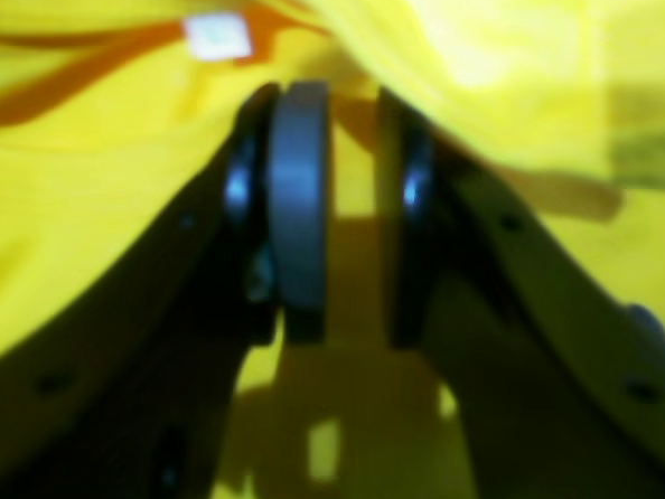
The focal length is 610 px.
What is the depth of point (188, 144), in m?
0.146
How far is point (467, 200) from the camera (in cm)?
8.7
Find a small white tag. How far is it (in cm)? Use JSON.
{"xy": [216, 38], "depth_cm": 14.6}
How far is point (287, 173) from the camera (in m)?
0.091
